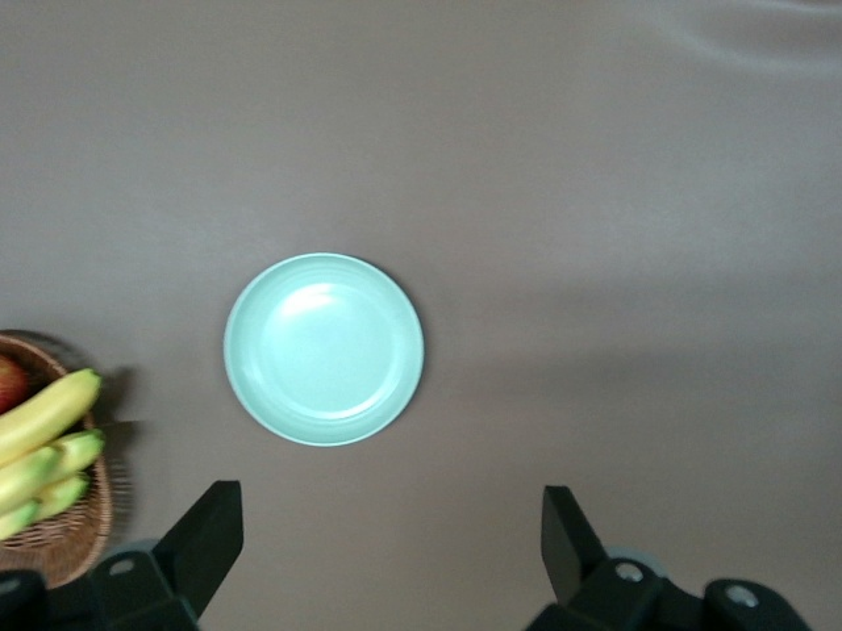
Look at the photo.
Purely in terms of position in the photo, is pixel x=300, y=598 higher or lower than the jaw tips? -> lower
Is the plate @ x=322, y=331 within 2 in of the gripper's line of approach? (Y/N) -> N
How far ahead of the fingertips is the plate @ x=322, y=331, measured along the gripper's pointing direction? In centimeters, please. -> 37.5 cm
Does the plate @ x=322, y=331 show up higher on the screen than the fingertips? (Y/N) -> Y
